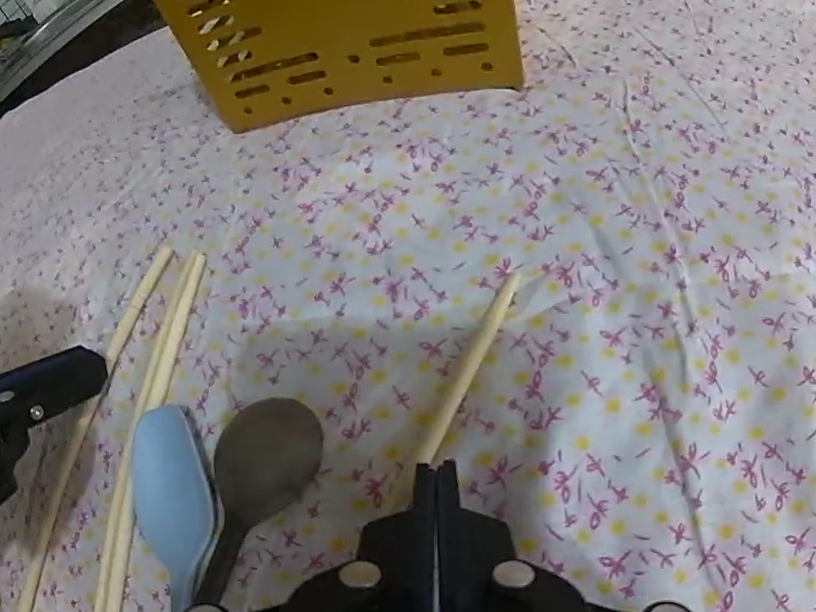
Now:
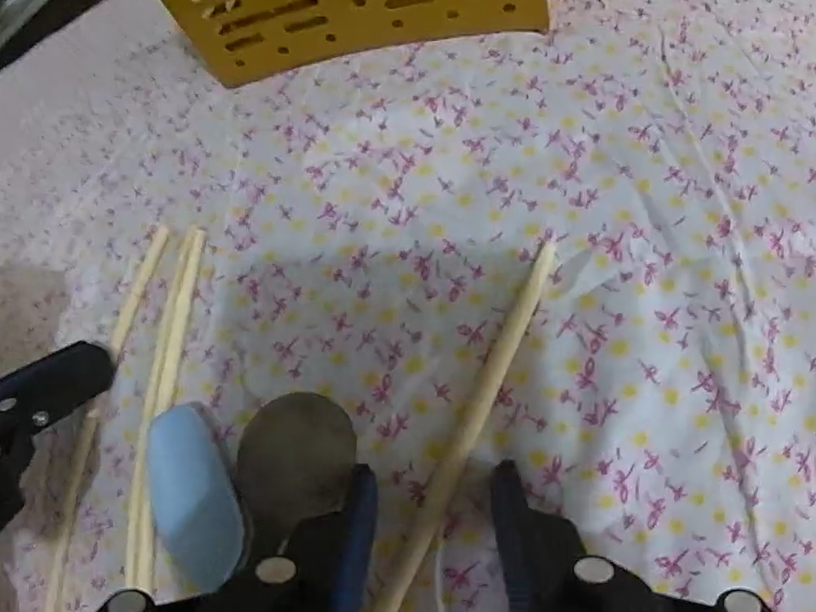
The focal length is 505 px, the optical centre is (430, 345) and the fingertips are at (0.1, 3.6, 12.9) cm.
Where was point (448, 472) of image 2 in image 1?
[405, 471]
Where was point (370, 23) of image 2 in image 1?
[363, 78]
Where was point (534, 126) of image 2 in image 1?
[500, 171]
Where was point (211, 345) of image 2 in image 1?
[202, 354]
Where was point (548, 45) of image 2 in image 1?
[520, 100]
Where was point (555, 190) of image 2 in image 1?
[514, 226]
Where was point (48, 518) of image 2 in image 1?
[34, 509]
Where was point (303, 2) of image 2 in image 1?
[305, 56]
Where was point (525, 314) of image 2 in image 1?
[487, 335]
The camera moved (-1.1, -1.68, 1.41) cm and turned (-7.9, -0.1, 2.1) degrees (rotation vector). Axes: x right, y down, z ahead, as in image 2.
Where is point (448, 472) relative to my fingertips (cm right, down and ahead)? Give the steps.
In image 1: (405, 471)
Lens distortion: small
Corrected for the turn = (405, 471) rotated by (7.9, 0.1, -2.1) degrees = (410, 400)
Shift in y = 400 - 472 = -72 px
Pixels from centre = 400 - 345 = 55 px
Depth = (focal length * move down - pixels from centre * move ahead) / shift = (505 * (-1.68) - 55 * 1.41) / (-72) = (-848.4 - 77.55) / (-72) = -925.95 / (-72) = 12.9 cm
Right of the camera = (x - centre x) * depth / focal length = (448 - 430) * 12.9 / 505 = 0.5 cm
Down from the camera = (y - centre y) * depth / focal length = (472 - 345) * 12.9 / 505 = 3.2 cm
From the fingertips = (right, down, depth) - fingertips = (0.5, 3.2, 12.9) - (0.1, 3.6, 12.9) = (0.4, -0.4, 0.0) cm
Would closing now pinch that exact spot? yes
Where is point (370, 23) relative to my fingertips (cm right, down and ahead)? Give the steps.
In image 1: (363, 78)
Lens distortion: too large to triangulate
Depth by eye: about 17.1 cm
Right of the camera: about -2.4 cm
Down from the camera: about -12.9 cm
From the fingertips = (right, down, depth) - fingertips = (-2.4, -12.9, 17.1) - (0.1, 3.6, 12.9) = (-2.5, -16.5, 4.2) cm
Would closing now pinch that exact spot? no
